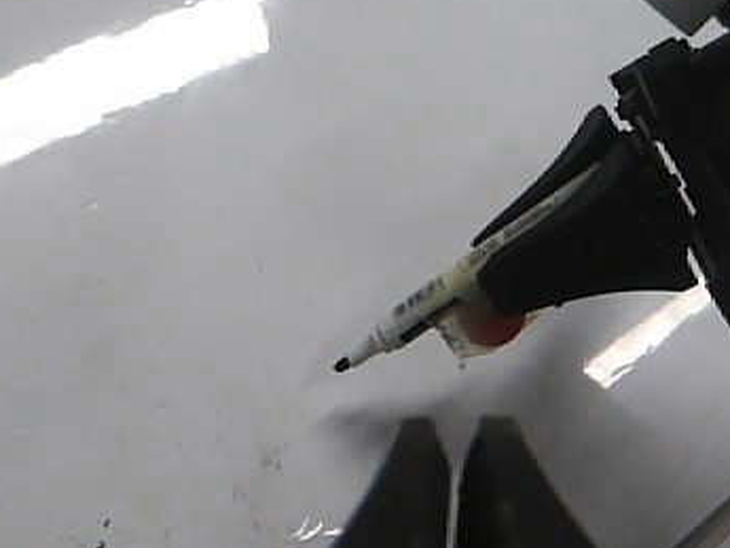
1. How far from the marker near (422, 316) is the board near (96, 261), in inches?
4.9 in.
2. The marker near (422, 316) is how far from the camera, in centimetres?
37.4 cm.
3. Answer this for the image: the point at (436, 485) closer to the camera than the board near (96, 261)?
Yes.
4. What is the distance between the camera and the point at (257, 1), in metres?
0.465 m.
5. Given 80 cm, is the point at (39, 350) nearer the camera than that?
Yes.
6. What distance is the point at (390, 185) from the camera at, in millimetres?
455 mm.
